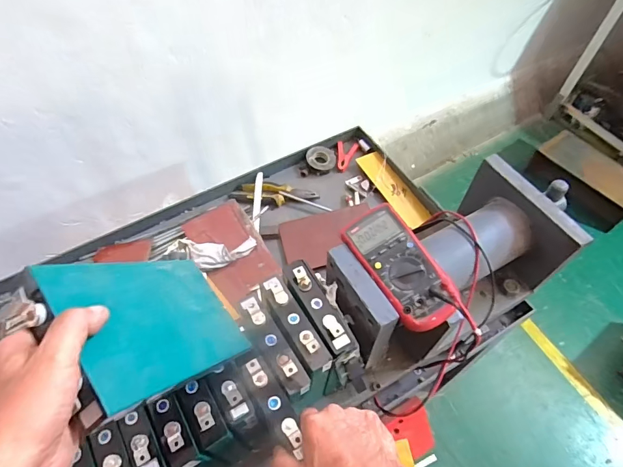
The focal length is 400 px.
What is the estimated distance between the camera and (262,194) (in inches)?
37.68

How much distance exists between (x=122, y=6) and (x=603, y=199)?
5.984 ft

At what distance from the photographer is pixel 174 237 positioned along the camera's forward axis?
2.922ft

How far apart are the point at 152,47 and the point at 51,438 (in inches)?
40.27

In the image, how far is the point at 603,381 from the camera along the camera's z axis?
4.661ft

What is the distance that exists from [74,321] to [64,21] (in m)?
0.93

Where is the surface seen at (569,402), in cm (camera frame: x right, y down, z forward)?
(86.6, 57.0, 138.6)

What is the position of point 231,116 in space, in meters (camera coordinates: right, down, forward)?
(-0.264, -0.384, 1.305)

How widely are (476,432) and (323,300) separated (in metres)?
1.10

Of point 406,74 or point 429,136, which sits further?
point 429,136

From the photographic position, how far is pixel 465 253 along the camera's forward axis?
0.64 m

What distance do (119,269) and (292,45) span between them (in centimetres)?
107.1

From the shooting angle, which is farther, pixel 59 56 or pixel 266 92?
pixel 266 92

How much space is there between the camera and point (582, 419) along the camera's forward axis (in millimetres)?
1357

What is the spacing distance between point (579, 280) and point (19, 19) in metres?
1.98

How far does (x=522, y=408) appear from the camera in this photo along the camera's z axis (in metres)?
1.37

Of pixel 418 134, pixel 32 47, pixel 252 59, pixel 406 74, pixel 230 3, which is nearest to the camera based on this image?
pixel 32 47

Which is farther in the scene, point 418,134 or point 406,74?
point 418,134

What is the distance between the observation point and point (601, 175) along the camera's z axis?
169.9 centimetres

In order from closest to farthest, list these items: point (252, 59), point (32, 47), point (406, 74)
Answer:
1. point (32, 47)
2. point (252, 59)
3. point (406, 74)

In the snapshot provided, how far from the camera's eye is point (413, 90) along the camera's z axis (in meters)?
1.71

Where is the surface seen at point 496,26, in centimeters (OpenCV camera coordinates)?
(74.0, -83.4, 164.8)

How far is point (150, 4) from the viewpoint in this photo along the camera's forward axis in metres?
0.96
